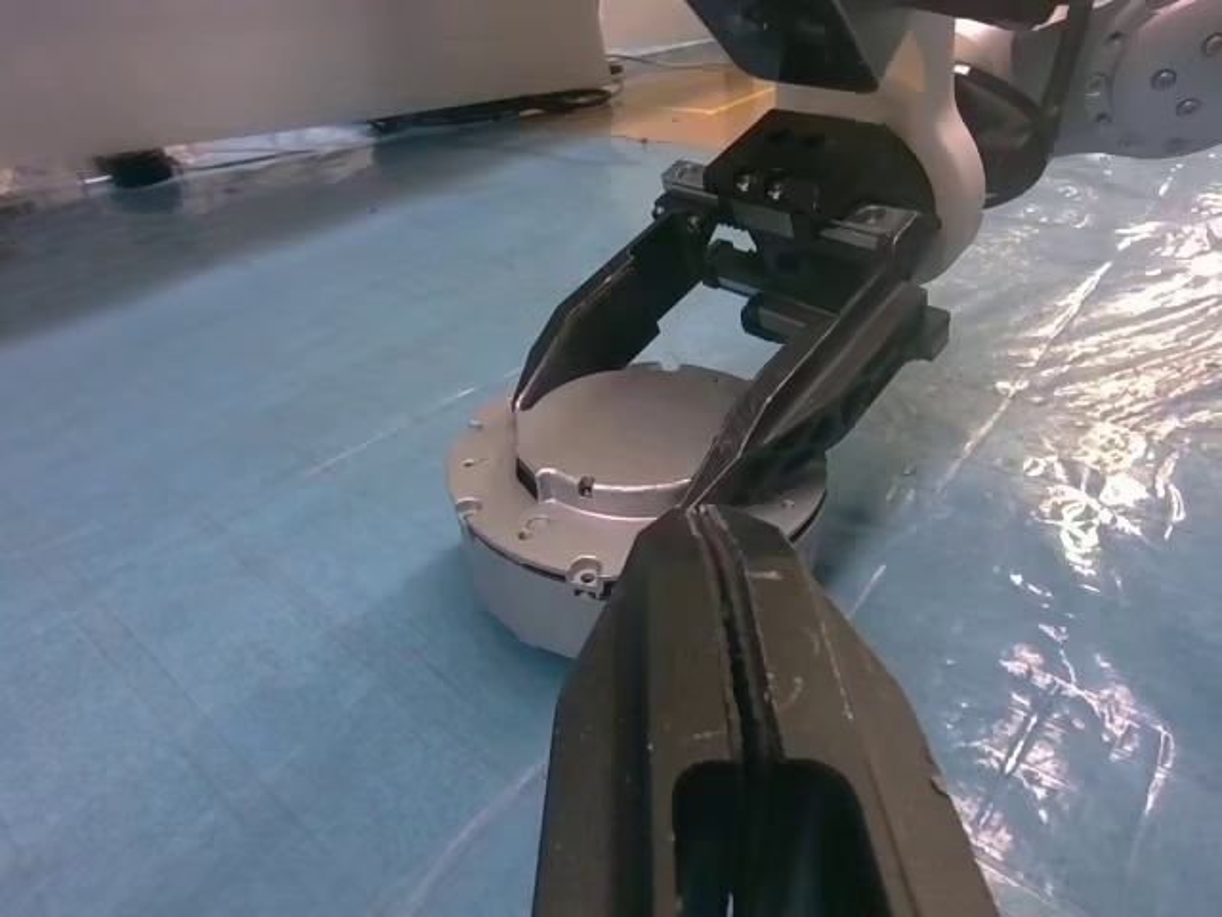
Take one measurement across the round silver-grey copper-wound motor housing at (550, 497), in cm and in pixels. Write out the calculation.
Physical size ≈ 7.2 cm
Endpoints: (483, 597), (640, 366)
Size in the image = sqrt((640 - 483)^2 + (597 - 366)^2) = 279 px
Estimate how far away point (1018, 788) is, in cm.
14.5
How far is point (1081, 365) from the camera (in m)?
0.27
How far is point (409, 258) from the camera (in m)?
0.43
